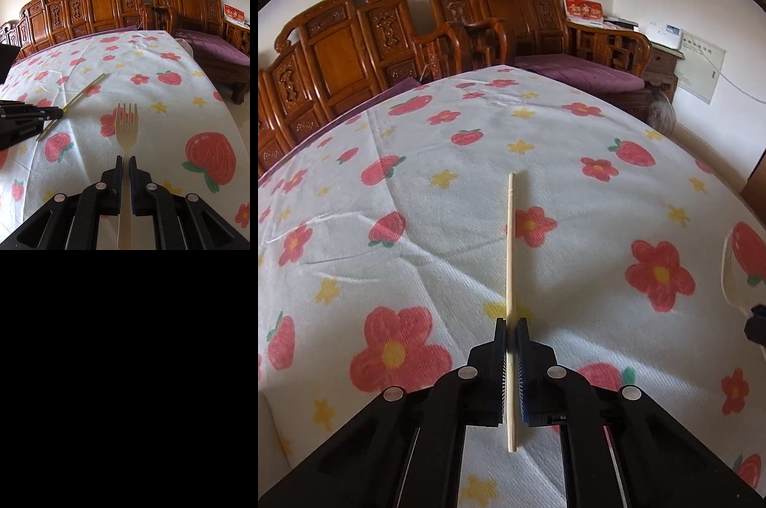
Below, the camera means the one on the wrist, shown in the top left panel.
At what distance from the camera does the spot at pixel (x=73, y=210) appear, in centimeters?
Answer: 6.4 cm.
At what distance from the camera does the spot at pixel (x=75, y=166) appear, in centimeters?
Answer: 15.6 cm.
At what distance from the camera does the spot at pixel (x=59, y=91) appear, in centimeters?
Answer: 26.2 cm.
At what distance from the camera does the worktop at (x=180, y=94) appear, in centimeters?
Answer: 21.1 cm.
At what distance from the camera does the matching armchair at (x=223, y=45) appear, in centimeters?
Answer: 59.4 cm.
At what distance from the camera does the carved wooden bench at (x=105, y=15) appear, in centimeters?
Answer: 86.6 cm.
